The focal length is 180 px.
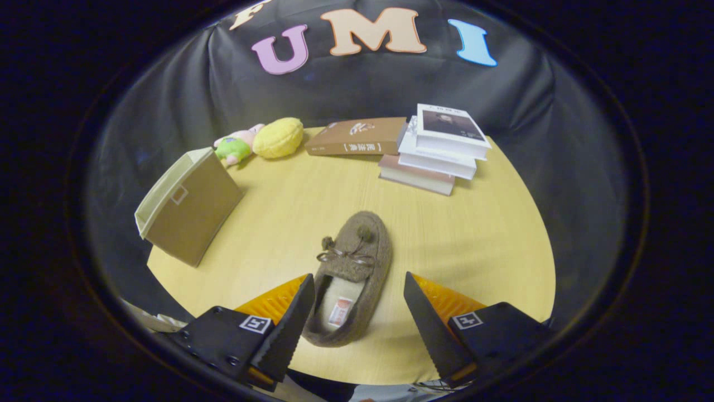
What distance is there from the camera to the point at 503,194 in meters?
0.32

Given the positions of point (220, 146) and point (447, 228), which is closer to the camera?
point (447, 228)

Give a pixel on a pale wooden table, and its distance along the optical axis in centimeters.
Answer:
[474,234], 28.7 centimeters

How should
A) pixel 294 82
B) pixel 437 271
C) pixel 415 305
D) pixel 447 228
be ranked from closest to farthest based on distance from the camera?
pixel 415 305 < pixel 437 271 < pixel 447 228 < pixel 294 82

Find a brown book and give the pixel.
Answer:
(357, 137)

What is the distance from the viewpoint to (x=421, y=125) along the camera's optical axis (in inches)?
14.03

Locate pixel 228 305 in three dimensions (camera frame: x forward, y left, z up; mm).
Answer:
(236, 261, -218)

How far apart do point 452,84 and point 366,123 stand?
39.0 cm

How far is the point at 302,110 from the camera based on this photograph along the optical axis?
68.4 centimetres

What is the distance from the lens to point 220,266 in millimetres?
292

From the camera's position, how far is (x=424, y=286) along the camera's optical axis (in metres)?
0.12

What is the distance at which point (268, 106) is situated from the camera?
65.9 cm

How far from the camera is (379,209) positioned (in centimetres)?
35.2

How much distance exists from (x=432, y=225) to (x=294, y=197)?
0.986ft

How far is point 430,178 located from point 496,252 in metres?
0.21

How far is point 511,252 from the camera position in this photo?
0.25m

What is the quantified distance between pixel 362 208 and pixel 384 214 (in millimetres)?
46

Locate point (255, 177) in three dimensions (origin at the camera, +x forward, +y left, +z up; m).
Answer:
(0.469, 0.310, 0.104)

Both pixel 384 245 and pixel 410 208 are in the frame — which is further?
pixel 410 208

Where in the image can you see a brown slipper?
(354, 268)

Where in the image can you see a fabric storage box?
(192, 206)
